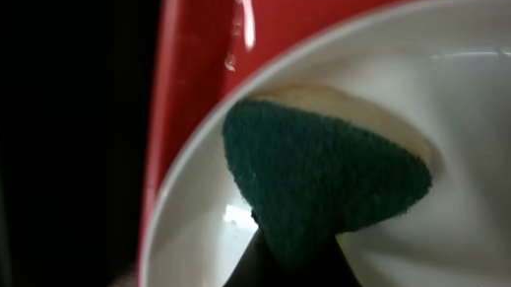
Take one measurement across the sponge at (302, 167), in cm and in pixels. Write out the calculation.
Actual span ~ 4.4 cm
Opposite edges: (244, 197), (399, 119)
Apparent span = sqrt((399 - 244)**2 + (197 - 119)**2) = 174 px
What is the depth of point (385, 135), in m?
0.083
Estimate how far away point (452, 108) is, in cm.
8.2
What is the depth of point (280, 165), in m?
0.068
